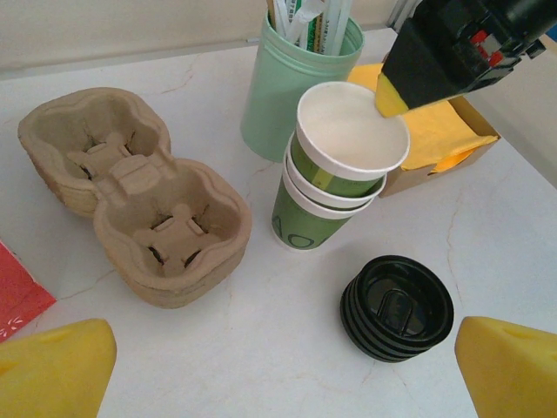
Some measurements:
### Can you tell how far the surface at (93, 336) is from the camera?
Roughly 8.6 cm.

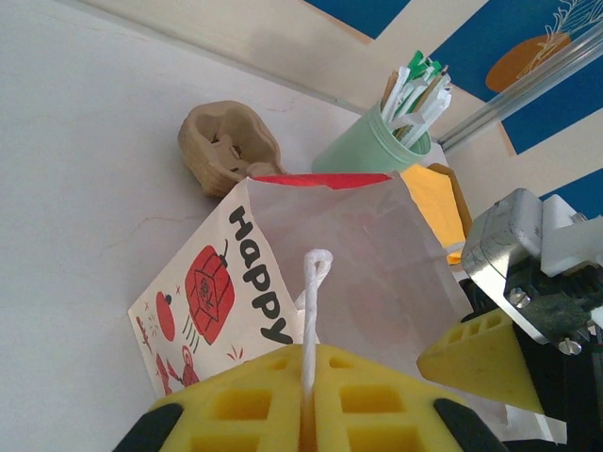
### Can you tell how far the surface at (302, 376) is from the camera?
Roughly 7.3 cm.

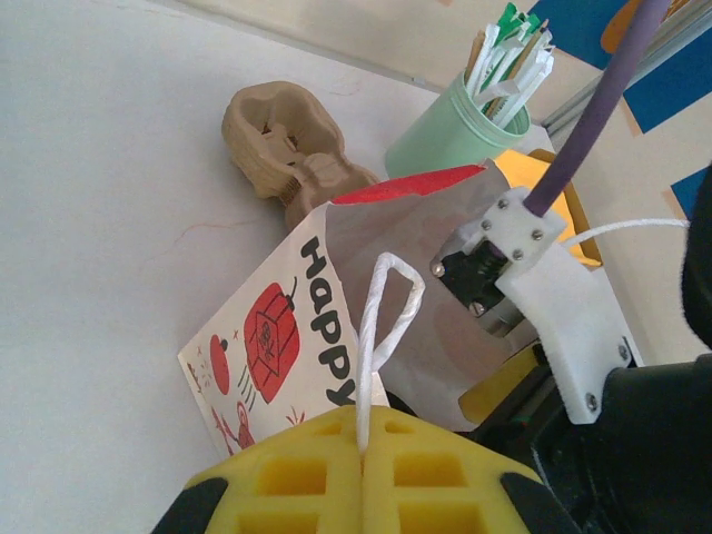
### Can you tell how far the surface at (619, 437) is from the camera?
Roughly 13.3 cm.

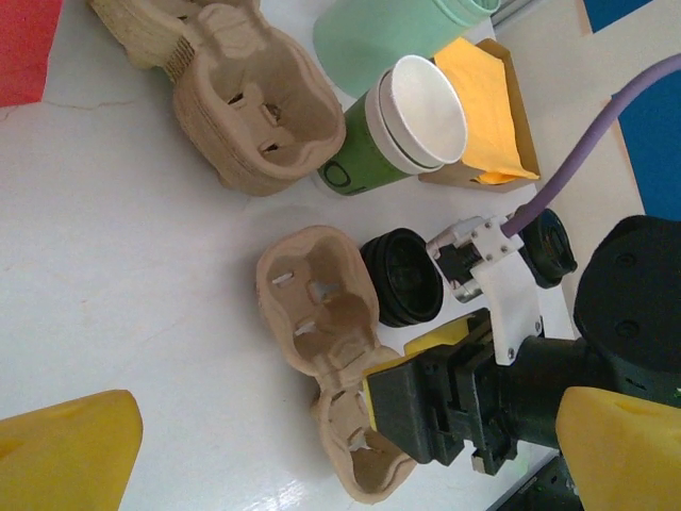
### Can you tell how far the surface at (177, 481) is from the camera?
Roughly 26.6 cm.

